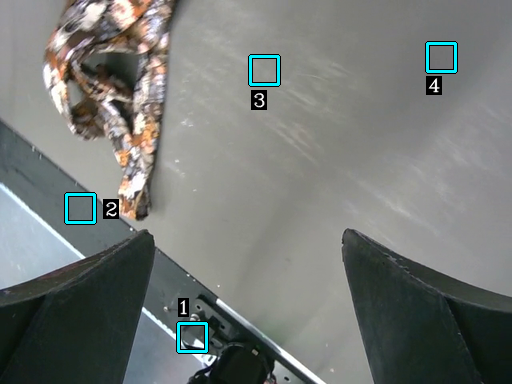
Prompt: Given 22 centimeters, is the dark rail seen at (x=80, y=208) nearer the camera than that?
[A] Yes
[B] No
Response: [B] No

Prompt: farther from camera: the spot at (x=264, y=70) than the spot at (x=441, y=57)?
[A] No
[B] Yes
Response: [B] Yes

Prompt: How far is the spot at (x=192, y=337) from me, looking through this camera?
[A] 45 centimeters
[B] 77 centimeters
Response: [A] 45 centimeters

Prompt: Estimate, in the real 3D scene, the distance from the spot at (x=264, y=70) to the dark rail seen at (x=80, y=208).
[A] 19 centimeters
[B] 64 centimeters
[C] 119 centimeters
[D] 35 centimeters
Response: [D] 35 centimeters

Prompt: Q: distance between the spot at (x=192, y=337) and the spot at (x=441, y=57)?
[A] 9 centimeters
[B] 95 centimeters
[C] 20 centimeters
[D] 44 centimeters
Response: [D] 44 centimeters

